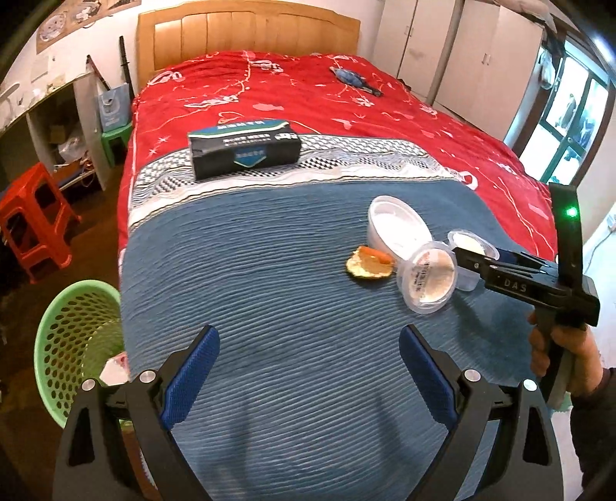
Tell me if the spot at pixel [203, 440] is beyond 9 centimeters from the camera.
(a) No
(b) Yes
(b)
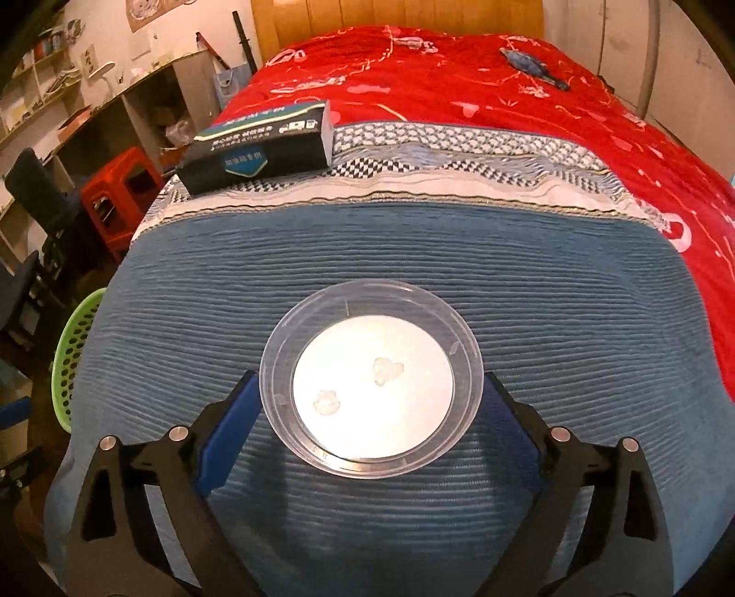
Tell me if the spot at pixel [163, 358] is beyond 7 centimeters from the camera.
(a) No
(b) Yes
(b)
